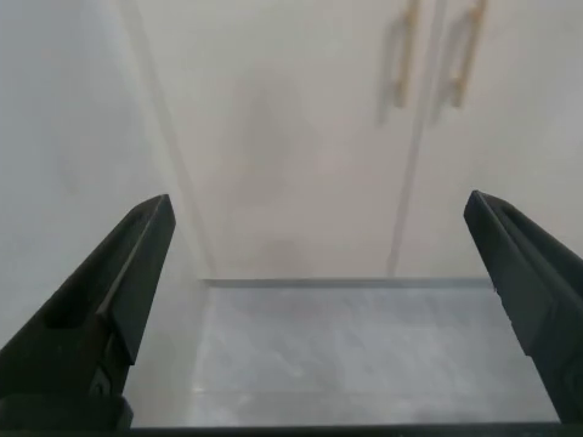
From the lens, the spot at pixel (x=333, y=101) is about 0.60 m away.
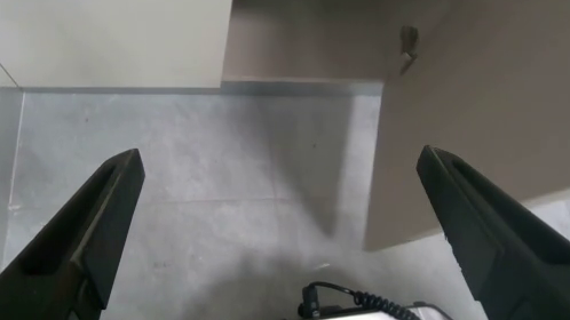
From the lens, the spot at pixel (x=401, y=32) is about 0.82 m away.
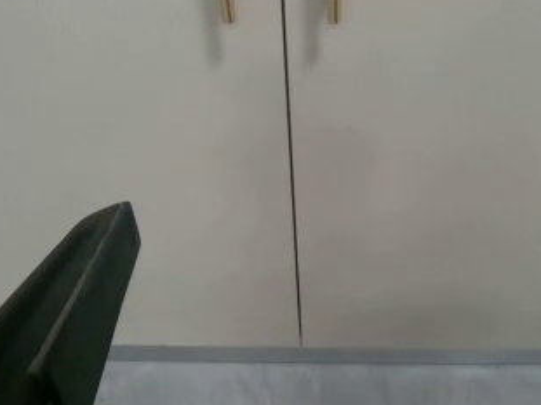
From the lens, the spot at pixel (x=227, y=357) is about 0.85 m away.
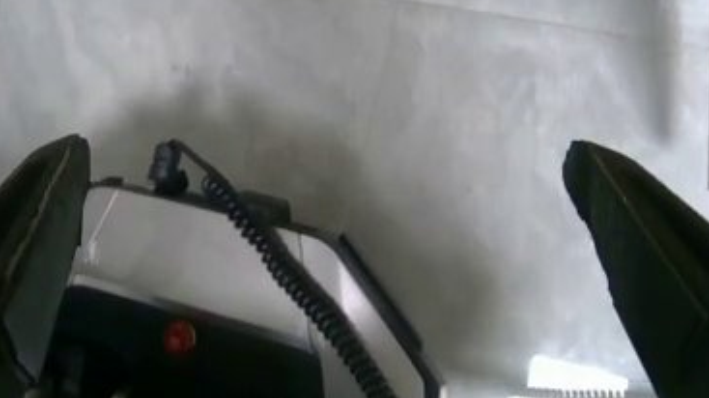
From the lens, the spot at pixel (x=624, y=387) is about 0.77 m away.
